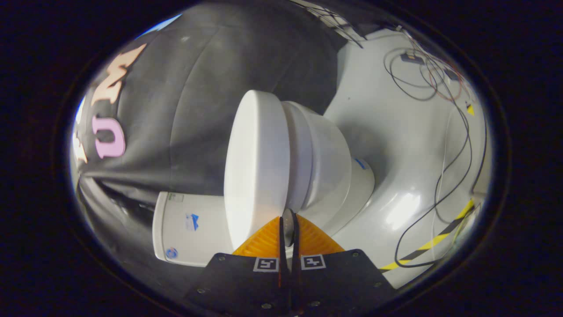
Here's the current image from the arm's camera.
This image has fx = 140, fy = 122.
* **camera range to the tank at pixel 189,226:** 35 centimeters
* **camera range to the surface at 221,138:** 61 centimeters
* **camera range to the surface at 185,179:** 69 centimeters
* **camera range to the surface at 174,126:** 48 centimeters
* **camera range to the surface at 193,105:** 46 centimeters
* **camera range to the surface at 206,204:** 47 centimeters
